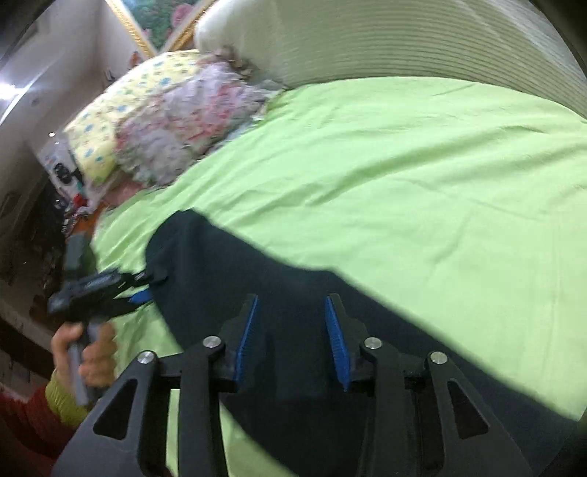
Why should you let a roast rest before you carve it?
Resting helps the meat hold on to its juices when it is cut.
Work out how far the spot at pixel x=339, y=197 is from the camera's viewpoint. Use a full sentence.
The photo places the spot at pixel x=339, y=197 at a depth of 9 in.
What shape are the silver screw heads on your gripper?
Small and round
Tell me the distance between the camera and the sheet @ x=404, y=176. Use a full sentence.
The sheet @ x=404, y=176 is at a depth of 8 in.
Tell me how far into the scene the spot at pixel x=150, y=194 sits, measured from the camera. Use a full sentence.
The camera sees the spot at pixel x=150, y=194 at a depth of 19 in.
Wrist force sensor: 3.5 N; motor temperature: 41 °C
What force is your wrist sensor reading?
3.5 N
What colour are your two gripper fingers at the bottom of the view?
They are black.
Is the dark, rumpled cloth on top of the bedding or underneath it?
Top
